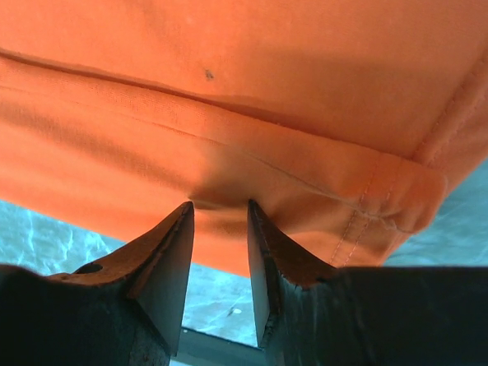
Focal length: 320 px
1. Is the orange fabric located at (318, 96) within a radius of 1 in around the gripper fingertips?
no
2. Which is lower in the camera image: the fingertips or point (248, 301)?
point (248, 301)
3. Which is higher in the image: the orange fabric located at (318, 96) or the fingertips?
the orange fabric located at (318, 96)
